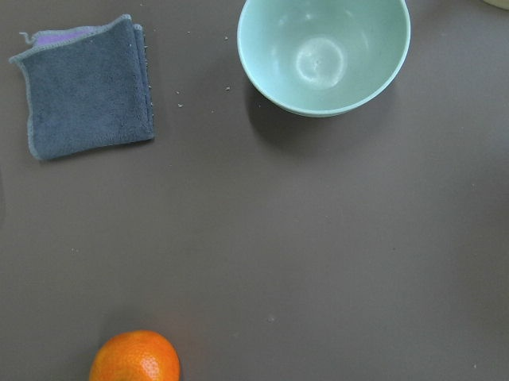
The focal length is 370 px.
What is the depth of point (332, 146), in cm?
33.9
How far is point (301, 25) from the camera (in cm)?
33.8
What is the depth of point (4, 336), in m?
0.36
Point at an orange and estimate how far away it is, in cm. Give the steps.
Location: (137, 355)
Edge pixels: (95, 355), (176, 355)
Size in the image = 176 - 95 = 81 px
Actual size ≈ 6.6 cm
Depth = focal length · actual size / size in the image = 370 · 6.6 / 81 = 30.1 cm
